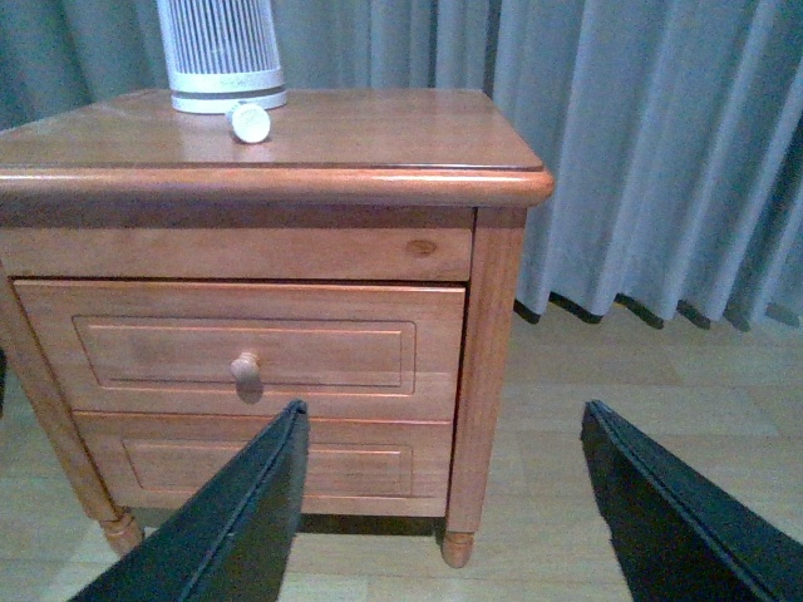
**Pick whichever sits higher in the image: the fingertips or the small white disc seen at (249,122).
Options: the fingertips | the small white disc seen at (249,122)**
the small white disc seen at (249,122)

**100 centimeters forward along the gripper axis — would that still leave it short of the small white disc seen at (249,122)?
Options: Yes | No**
No

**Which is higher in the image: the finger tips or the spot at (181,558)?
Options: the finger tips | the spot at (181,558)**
the finger tips

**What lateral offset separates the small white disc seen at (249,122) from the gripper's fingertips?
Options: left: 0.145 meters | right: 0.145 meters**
left: 0.145 meters

